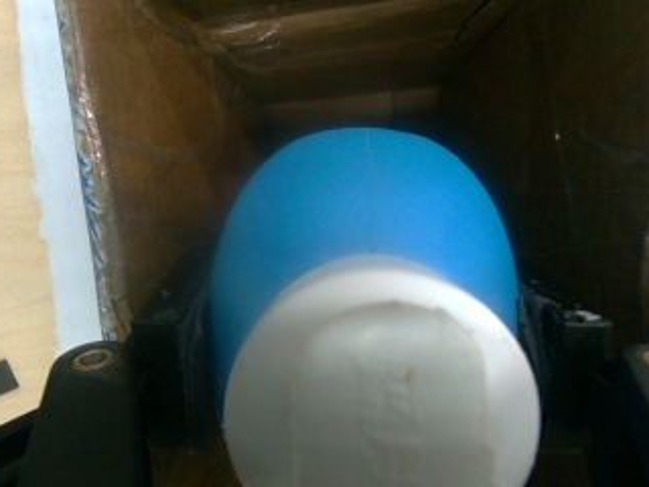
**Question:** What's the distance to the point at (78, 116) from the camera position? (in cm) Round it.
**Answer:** 8 cm

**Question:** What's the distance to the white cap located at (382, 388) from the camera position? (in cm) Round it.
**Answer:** 6 cm

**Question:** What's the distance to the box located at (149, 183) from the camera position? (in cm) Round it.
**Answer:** 10 cm

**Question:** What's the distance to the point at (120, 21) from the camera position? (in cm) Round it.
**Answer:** 9 cm

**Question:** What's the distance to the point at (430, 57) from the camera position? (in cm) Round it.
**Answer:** 17 cm

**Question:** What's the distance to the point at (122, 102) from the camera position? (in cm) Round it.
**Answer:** 9 cm

